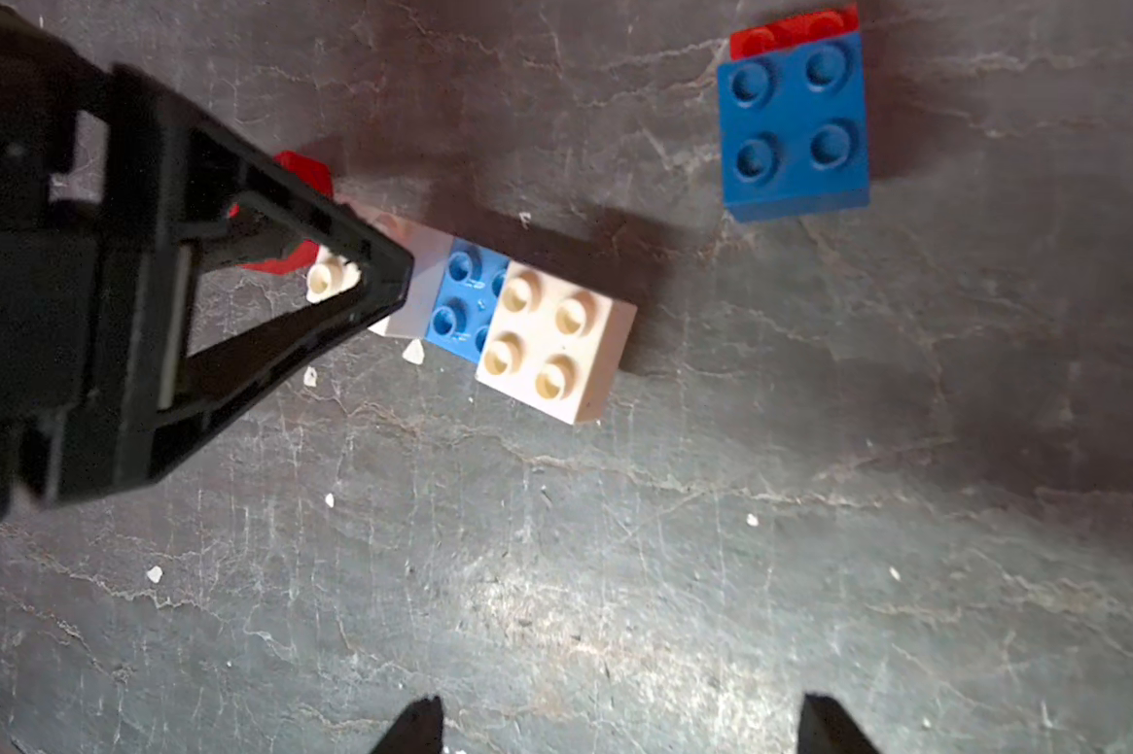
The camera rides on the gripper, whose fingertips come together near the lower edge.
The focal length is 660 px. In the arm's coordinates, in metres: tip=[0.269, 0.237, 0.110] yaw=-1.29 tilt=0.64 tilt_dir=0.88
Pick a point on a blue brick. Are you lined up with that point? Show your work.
Blue brick: at (794, 113)
Where the gripper would land, going straight down: (749, 581)
Error right in the image: about 0.018 m
Error up in the image: about 0.107 m
Image right, in the arm's axes = (cos(yaw), sin(yaw)) = (cos(-1.29), sin(-1.29)) = (0.277, -0.961)
Image up, in the arm's axes = (-sin(yaw), cos(yaw)) = (0.961, 0.277)
Move = error right * image right + error up * image up = 0.018 * (0.277, -0.961) + 0.107 * (0.961, 0.277) = (0.108, 0.012) m
Target = tip + move = (0.269, 0.237) + (0.108, 0.012) = (0.377, 0.249) m
Length of the move = sqrt(0.108^2 + 0.012^2) = 0.109 m
Lined up (within 0.02 m)? 0.109 >= 0.02, so no
